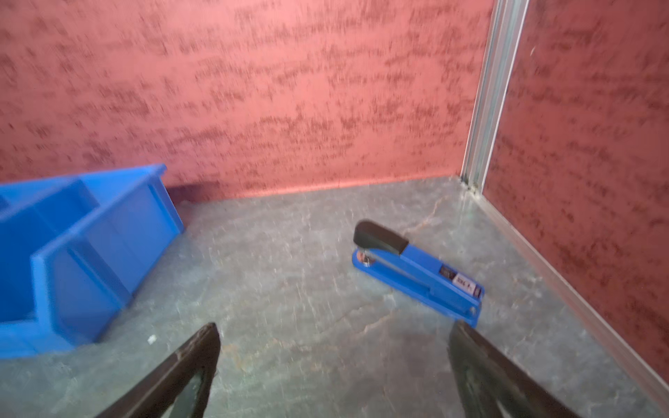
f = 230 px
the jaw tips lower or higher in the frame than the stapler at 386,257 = lower
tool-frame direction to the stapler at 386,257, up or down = down
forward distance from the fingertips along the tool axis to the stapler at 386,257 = 154 millimetres
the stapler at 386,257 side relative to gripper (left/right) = right
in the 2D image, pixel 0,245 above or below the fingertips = above
